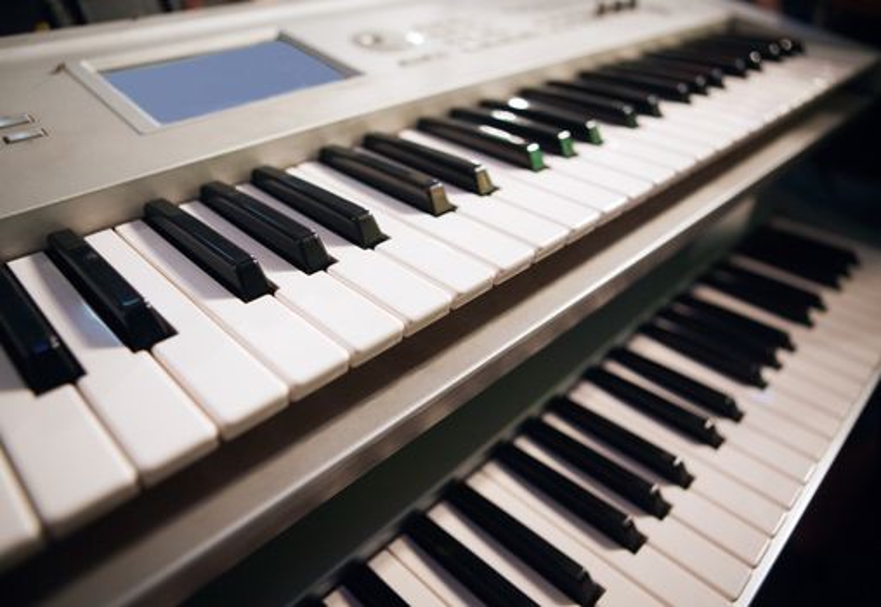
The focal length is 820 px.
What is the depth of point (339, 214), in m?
0.340
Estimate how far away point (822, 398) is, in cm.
47.4
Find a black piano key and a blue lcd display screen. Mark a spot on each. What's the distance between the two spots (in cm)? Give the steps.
Black piano key: at (573, 496), depth ~ 39.8 cm
Blue lcd display screen: at (221, 80), depth ~ 41.8 cm
Offset across the image ~ 27.2 cm
Depth offset = 41.8 - 39.8 = 2.0 cm
Straight-line distance = sqrt(offset across the image**2 + depth offset**2) = sqrt(27.2**2 + 2.0**2) = 27.3 cm
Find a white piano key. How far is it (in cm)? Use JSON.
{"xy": [432, 224], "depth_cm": 34.8}
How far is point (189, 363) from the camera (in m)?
0.268
